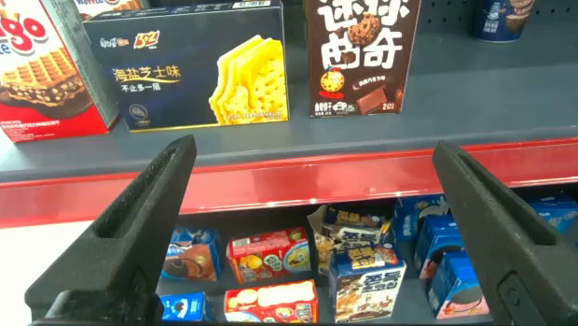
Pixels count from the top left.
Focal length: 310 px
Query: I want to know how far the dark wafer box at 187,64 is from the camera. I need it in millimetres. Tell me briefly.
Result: 261 mm.
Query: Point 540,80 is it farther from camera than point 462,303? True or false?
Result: False
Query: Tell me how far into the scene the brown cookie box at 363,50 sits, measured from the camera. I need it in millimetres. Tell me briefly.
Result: Estimated at 265 mm.
